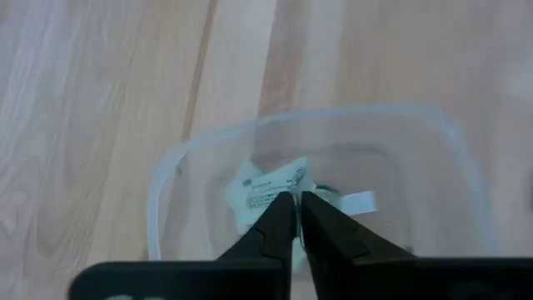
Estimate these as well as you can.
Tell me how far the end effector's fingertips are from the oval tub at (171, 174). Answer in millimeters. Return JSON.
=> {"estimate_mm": 103}
